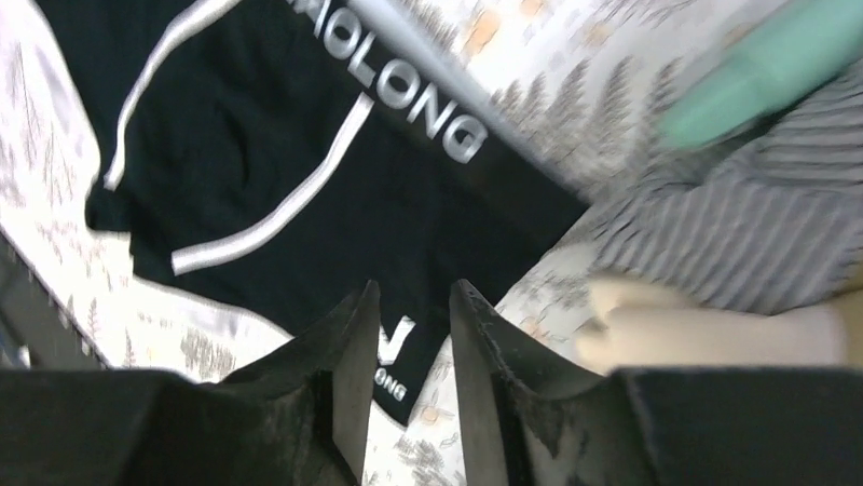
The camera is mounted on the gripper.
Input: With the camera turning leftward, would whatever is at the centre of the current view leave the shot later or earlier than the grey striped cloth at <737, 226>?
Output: later
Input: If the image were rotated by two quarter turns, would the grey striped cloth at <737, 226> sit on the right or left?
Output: left
